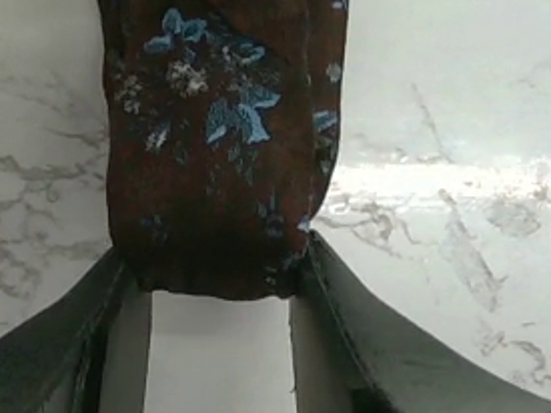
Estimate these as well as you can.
(1) Is the spot at [31, 363] nearer the camera than the spot at [269, 307], or is it the reverse? Return JSON.
Solution: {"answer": "spot at [31, 363]"}
(2) 6.8 centimetres: is the spot at [187, 17] farther than that from the camera? Return JSON.
Solution: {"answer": true}
(3) In three-dimensional space, how far apart are the spot at [141, 87] and the spot at [269, 307]? I need it in cm. Round it. Return JSON.
Solution: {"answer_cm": 6}
(4) Is the spot at [479, 31] more in the foreground than the spot at [141, 87]? Return JSON.
Solution: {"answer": false}
(5) is the spot at [333, 71] further away than 33 centimetres from cam
Return JSON.
Solution: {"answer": false}
